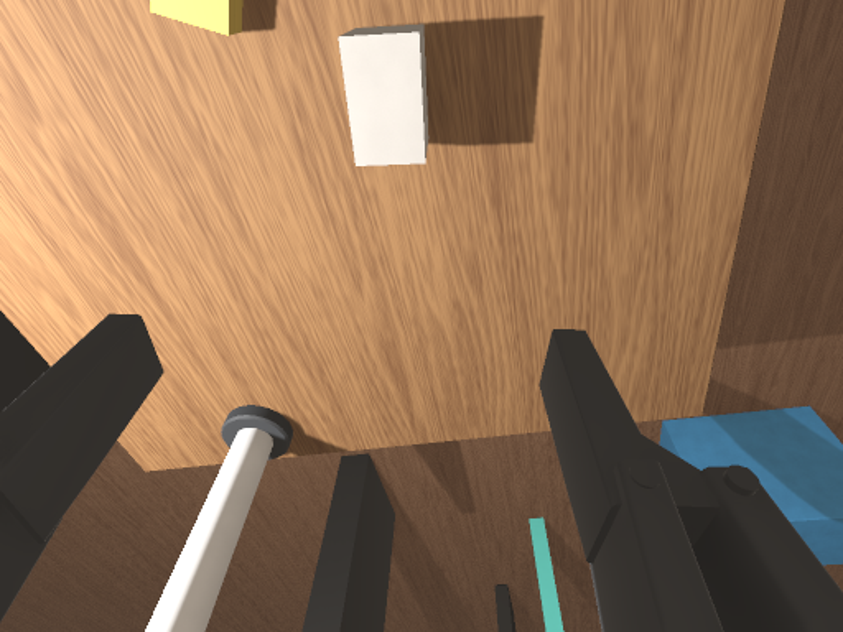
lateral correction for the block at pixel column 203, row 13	Left
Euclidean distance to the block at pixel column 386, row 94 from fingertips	25 cm
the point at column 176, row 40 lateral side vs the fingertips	Left
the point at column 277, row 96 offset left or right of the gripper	Left: 11 cm
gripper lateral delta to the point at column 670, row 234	Right: 24 cm
